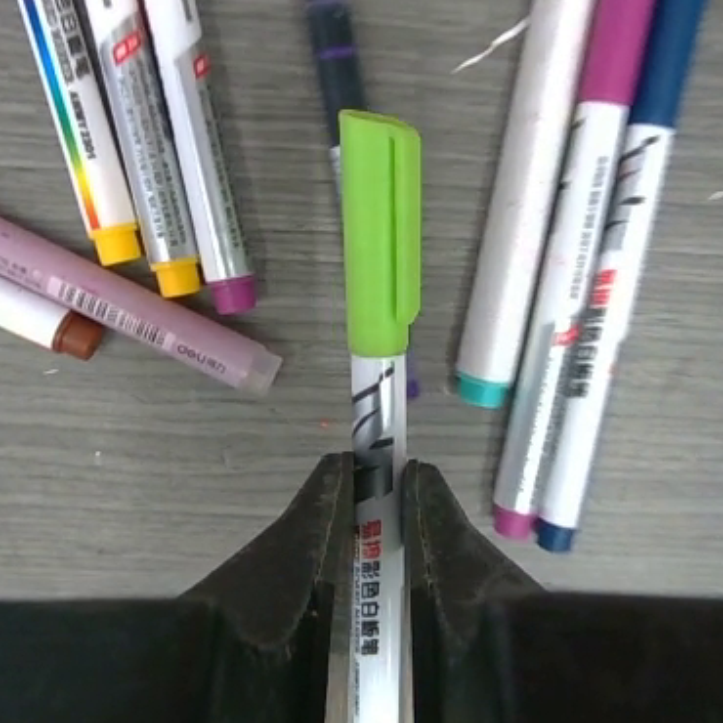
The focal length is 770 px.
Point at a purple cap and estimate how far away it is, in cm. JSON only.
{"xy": [628, 0], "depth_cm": 15.5}
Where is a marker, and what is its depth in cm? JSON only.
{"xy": [542, 417], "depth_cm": 17.6}
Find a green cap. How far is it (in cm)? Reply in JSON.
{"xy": [380, 147], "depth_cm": 12.0}
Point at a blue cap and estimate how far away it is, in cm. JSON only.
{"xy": [659, 108], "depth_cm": 16.2}
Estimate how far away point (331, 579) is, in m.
0.10
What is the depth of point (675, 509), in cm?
19.2
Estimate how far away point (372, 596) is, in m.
0.15
